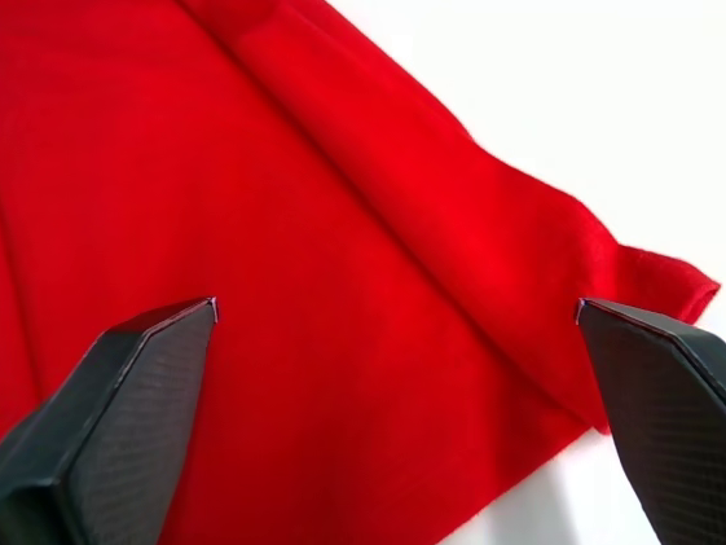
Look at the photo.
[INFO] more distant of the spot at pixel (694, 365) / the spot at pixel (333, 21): spot at pixel (333, 21)
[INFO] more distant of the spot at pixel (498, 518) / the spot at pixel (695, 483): spot at pixel (498, 518)
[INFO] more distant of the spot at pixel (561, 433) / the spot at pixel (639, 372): spot at pixel (561, 433)
